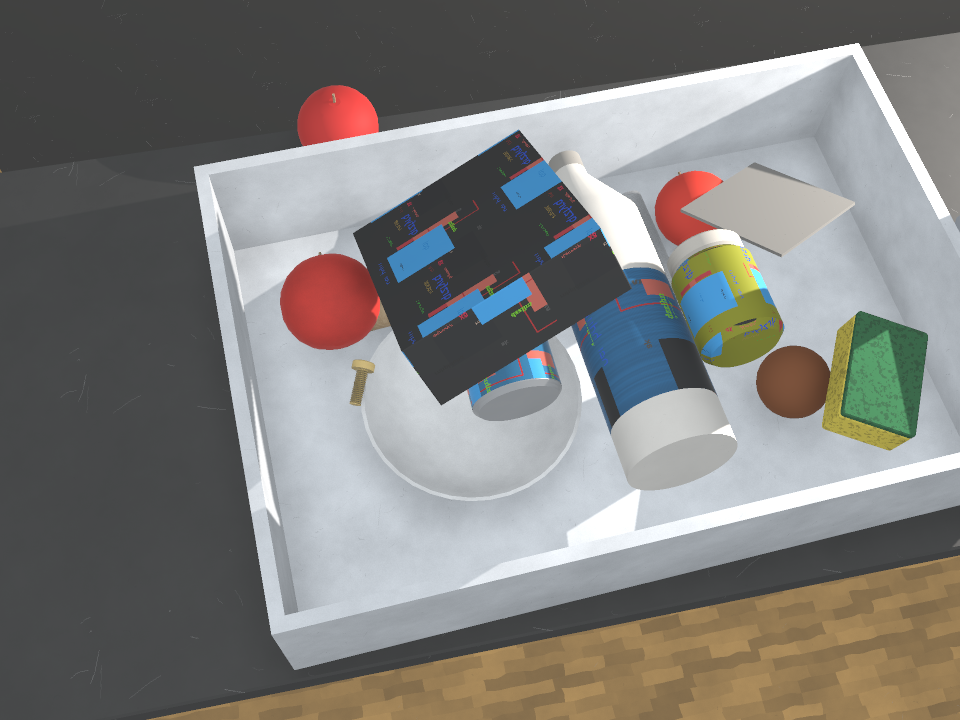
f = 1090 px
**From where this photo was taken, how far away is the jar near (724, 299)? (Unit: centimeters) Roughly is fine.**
83cm.

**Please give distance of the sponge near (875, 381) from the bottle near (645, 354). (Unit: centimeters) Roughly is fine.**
20cm.

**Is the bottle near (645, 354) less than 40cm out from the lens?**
No.

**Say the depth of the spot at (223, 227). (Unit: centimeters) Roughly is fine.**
95cm.

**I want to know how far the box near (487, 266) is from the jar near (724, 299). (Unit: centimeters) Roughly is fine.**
19cm.

